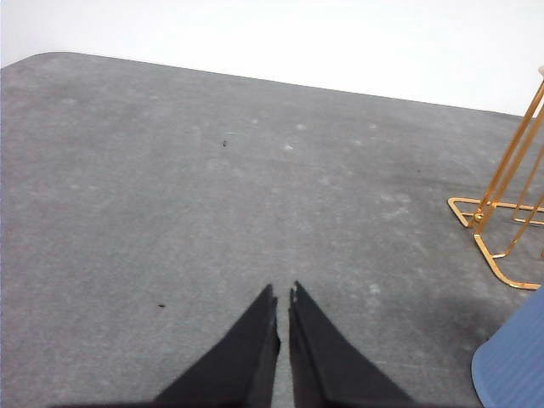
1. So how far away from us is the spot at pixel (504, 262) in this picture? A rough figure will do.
34 cm
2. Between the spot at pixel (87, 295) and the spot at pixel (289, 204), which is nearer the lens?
The spot at pixel (87, 295)
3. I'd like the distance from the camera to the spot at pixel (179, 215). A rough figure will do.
33 cm
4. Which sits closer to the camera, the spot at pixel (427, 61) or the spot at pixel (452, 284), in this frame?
The spot at pixel (452, 284)
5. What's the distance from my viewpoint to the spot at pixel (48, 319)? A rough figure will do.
23 cm
